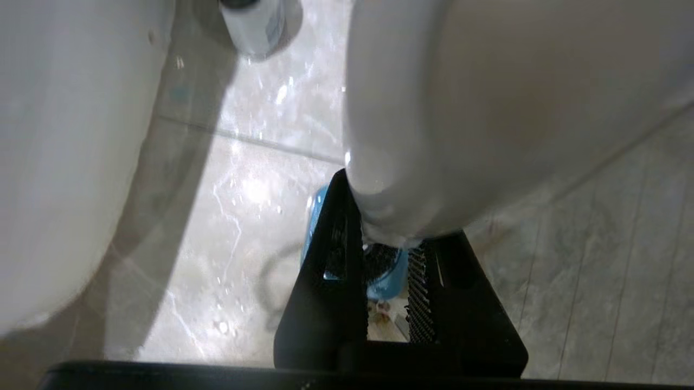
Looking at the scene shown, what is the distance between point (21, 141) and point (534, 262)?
2.079 feet

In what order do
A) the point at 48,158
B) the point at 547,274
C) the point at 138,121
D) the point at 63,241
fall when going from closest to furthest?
the point at 48,158
the point at 63,241
the point at 138,121
the point at 547,274

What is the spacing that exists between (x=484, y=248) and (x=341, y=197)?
0.466 metres

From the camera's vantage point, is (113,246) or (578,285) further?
(578,285)

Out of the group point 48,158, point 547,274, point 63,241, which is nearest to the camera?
point 48,158

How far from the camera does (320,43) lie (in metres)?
0.521

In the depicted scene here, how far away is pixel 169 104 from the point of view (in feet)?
1.596

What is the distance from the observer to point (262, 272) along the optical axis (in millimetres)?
498

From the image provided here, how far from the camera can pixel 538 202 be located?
53.9 cm

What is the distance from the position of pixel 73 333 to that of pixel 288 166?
14.14 inches

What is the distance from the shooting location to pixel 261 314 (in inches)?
19.53

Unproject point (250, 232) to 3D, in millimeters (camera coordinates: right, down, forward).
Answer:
(-139, 55, 498)

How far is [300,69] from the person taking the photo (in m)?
0.516

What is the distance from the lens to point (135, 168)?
477 mm

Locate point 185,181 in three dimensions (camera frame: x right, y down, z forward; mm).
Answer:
(-227, -16, 486)

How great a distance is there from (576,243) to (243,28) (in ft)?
1.879

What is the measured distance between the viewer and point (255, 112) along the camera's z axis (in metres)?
0.504

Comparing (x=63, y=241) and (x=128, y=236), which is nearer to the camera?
(x=63, y=241)

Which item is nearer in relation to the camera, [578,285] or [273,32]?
[273,32]

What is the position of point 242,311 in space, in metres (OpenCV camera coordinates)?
(-0.150, 0.165, 0.492)

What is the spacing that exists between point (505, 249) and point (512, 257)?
0.017 meters

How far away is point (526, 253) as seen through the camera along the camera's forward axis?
0.536 metres

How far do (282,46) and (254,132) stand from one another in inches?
5.23
